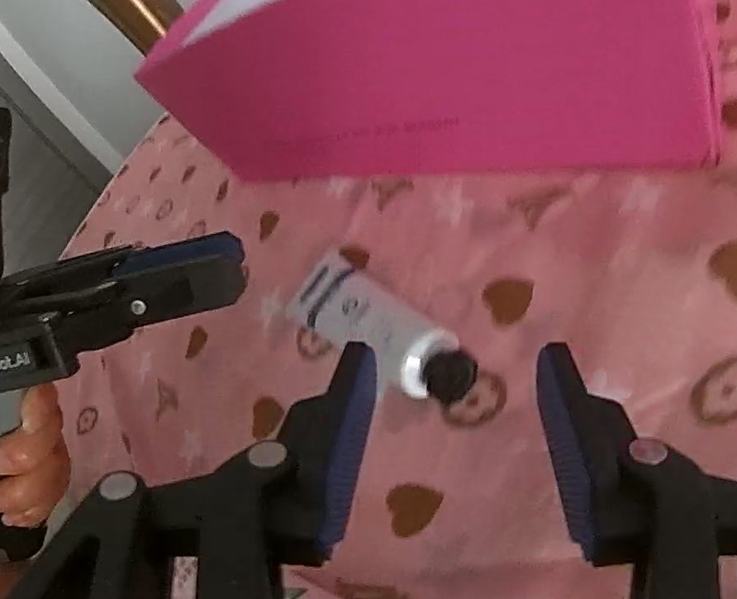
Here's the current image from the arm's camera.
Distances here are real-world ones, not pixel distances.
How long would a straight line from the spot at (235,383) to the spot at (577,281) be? 15.5 cm
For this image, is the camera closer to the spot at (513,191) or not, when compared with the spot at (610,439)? no
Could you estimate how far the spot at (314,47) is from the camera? 17.8 cm
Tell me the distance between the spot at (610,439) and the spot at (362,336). 10.2 cm
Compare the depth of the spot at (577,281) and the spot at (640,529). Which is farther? the spot at (577,281)
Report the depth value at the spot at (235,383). 22.9 cm
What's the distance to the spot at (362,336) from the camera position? 17.2 cm
